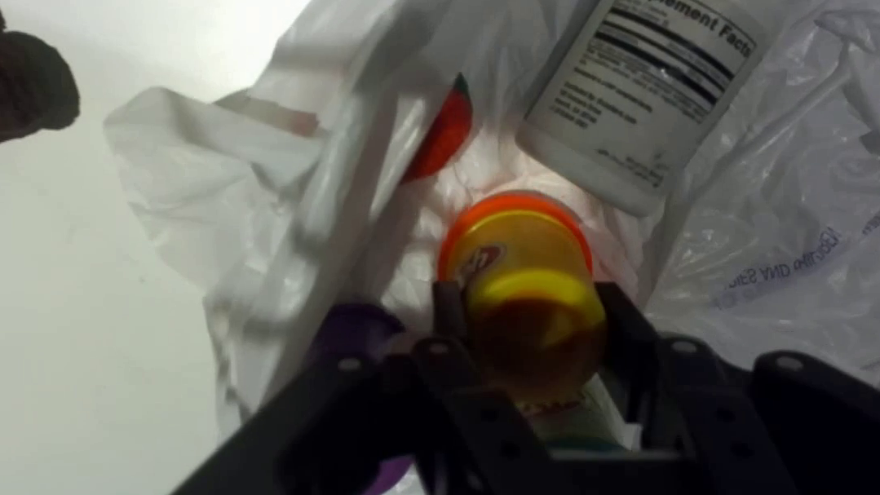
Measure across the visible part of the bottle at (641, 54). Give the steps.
Physical span ≈ 4.2 cm
Endpoints: (587, 20), (726, 107)
Span in the image = √((726 - 587)² + (107 - 20)²) = 164 px
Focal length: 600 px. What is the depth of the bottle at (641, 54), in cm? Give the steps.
Depth = focal length × physical span / span in the image = 600 × 4.2 / 164 = 15.4 cm
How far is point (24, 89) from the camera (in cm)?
18.6
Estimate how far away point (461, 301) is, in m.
0.155
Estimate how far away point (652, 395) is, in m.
0.126
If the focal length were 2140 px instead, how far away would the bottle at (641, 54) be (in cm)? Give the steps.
Depth = focal length × physical span / span in the image = 2140 × 4.2 / 164 = 54.8 cm
